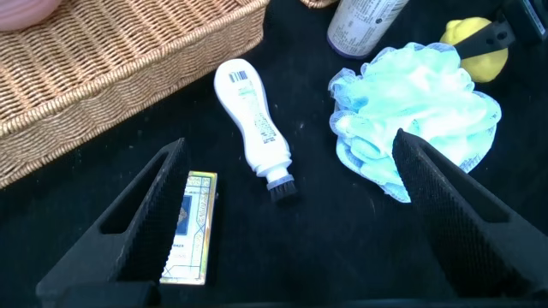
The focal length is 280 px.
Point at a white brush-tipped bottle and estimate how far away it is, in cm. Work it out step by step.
Pixel: (238, 84)
Endpoints: (228, 61), (284, 197)
Span in the image = √((284 - 228)² + (197 - 61)²) = 147 px
Real span ≈ 14.7 cm
Distance from the camera = focal length × real span / span in the image = 280 × 14.7 / 147 = 28.0 cm
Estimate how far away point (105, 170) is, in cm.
26.3
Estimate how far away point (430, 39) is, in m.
0.381
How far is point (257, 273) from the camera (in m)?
0.250
